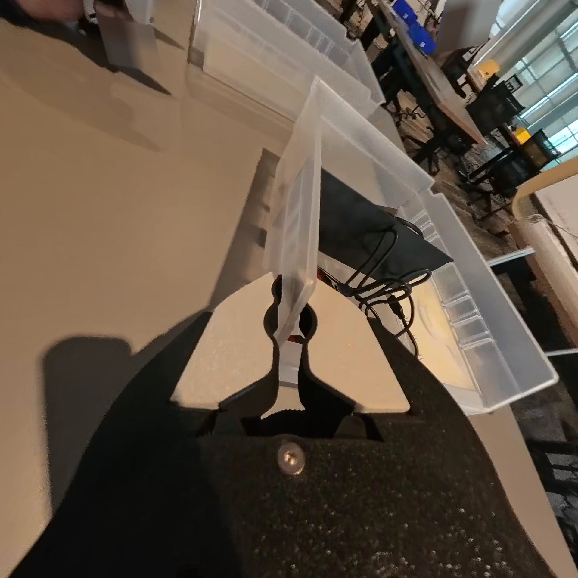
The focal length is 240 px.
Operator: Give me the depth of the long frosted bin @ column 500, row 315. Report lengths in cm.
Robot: About 21.8 centimeters.
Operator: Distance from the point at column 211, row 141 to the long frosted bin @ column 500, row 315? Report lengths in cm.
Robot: approx 37.0 centimeters
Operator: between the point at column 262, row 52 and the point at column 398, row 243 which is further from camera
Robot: I'd go with the point at column 262, row 52.
